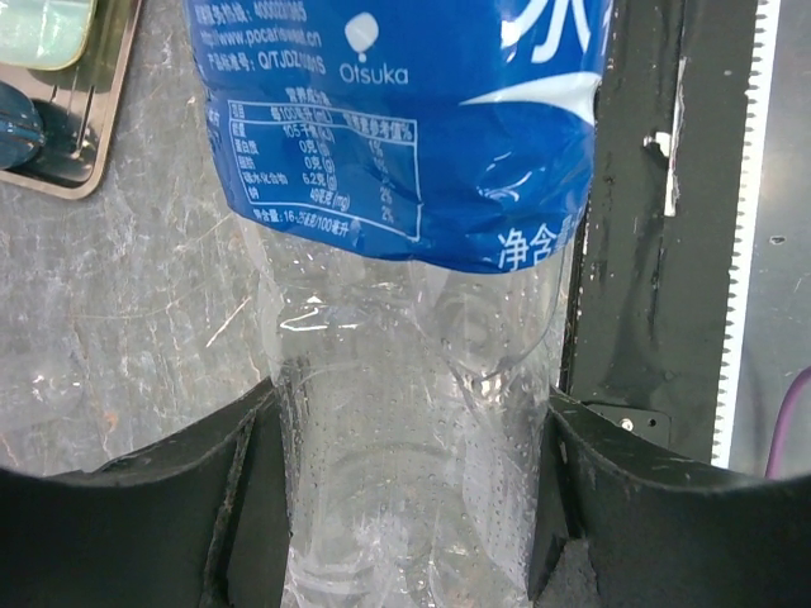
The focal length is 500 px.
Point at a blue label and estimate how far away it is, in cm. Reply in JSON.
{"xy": [382, 129], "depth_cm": 6.2}
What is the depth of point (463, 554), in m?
0.11
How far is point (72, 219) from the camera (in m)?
0.51
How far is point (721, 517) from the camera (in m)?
0.05
